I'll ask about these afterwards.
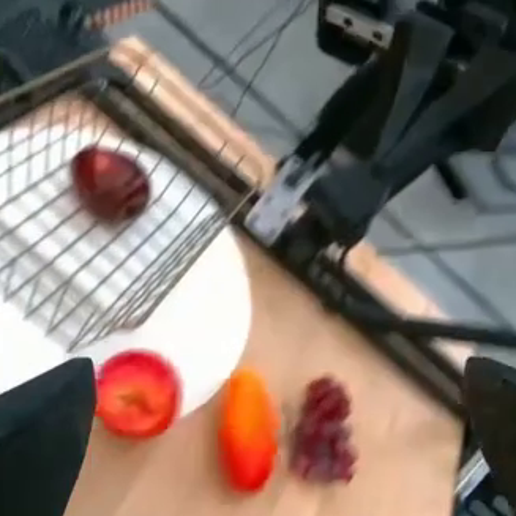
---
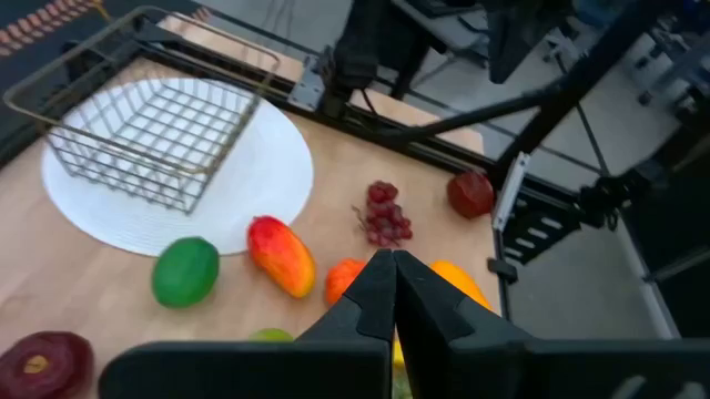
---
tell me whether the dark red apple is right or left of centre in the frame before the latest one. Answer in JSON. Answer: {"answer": "left"}
